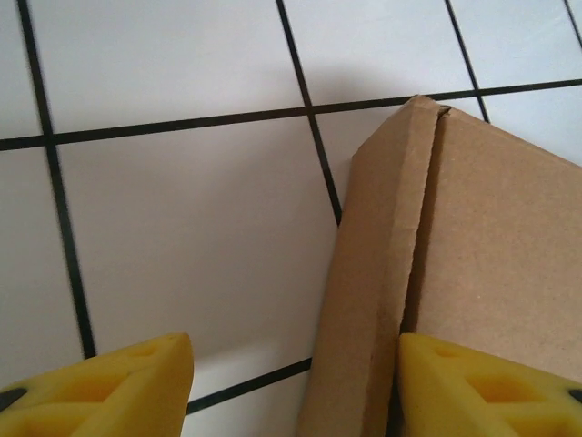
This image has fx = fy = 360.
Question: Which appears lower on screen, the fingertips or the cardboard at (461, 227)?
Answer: the fingertips

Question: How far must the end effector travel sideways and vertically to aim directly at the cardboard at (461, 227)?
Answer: right by 2.0 inches, up by 0.9 inches

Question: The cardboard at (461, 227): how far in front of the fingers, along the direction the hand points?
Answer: ~1.1 inches

